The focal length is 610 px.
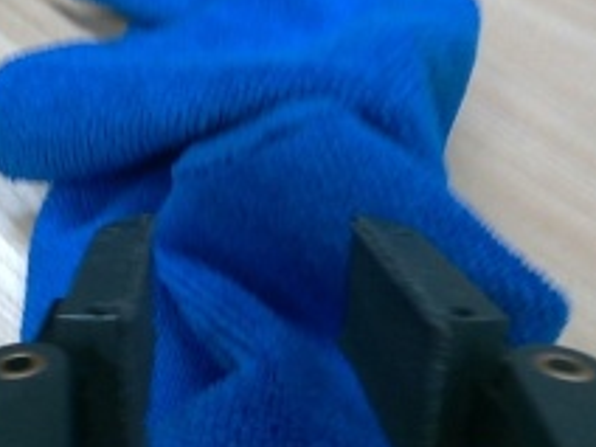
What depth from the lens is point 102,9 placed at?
0.214m

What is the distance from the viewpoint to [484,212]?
0.189m

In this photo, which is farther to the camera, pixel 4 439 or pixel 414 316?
pixel 414 316

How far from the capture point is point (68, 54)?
0.505 ft

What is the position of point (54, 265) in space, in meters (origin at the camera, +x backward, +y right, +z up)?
(-0.150, -0.063, -0.011)

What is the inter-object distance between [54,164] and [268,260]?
0.062 metres

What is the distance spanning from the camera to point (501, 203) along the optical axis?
7.57 inches

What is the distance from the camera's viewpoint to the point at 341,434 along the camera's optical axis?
10.8cm

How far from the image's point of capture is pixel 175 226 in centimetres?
13.6

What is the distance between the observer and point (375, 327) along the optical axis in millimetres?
90

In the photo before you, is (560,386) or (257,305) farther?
(257,305)

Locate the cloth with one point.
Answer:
[265, 111]

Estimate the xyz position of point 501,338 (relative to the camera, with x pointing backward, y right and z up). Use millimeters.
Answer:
(-74, 23, -13)

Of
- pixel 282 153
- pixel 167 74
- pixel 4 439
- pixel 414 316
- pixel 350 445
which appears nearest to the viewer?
pixel 4 439

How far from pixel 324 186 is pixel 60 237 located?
7.6 centimetres

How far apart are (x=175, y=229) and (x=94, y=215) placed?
3.5 centimetres

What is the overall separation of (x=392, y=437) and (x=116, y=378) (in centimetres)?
3.8

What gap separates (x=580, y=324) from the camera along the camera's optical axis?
174mm
